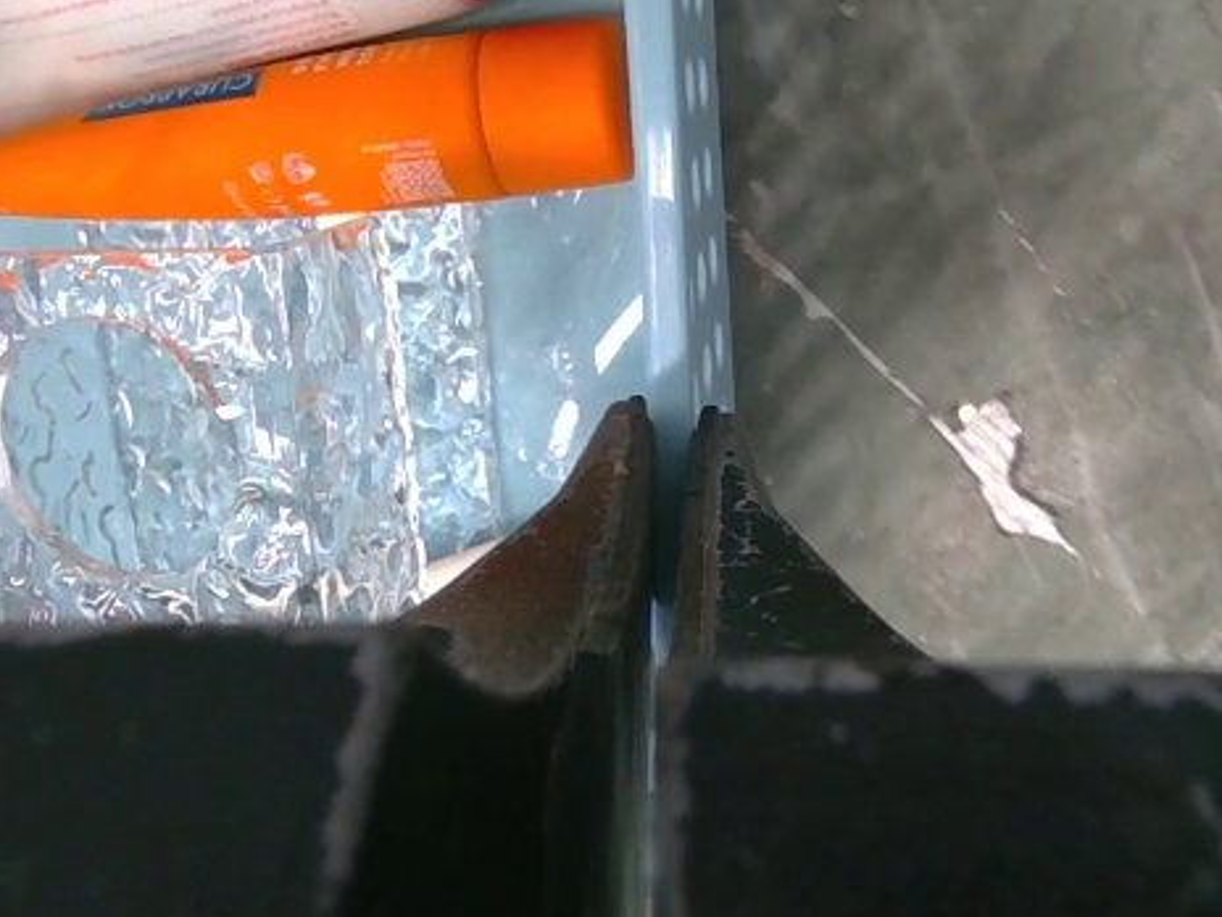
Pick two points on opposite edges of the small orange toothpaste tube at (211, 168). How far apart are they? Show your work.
Physical span ≈ 2.3 cm
Opposite edges: (201, 83), (218, 216)
Span in pixels = √((218 − 201)² + (216 − 83)²) = 134 px
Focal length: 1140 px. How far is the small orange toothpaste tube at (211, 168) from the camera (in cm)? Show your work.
Distance = focal length × physical span ÷ span in pixels = 1140 × 2.3 ÷ 134 = 19.6 cm
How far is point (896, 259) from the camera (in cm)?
21.4
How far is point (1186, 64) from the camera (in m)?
0.197
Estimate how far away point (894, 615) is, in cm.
23.2
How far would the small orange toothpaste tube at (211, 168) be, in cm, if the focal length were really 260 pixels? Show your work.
Distance = focal length × physical span ÷ span in pixels = 260 × 2.3 ÷ 134 = 4.5 cm
